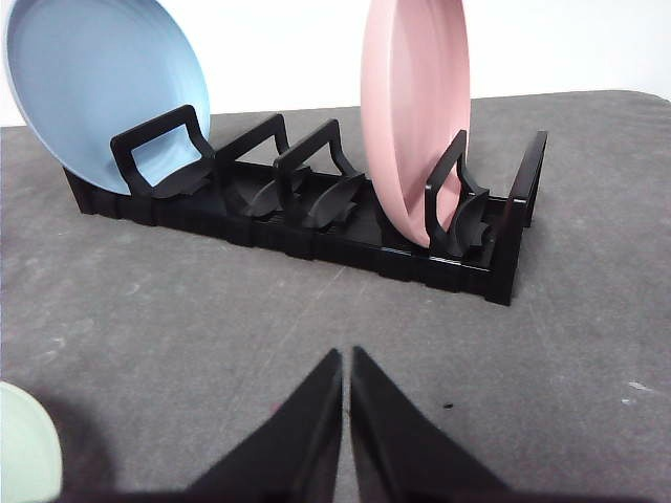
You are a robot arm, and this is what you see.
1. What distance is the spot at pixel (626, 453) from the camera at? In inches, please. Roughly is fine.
Roughly 9 in from the viewpoint.
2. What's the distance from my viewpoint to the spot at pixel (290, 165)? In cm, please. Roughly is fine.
Roughly 36 cm from the viewpoint.
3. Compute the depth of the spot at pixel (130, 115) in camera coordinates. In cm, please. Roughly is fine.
46 cm.
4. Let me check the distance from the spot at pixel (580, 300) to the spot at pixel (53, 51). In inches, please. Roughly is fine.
Roughly 18 in.
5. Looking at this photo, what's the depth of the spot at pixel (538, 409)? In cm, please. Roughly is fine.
Maybe 25 cm.
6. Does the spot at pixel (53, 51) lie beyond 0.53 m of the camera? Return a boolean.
False
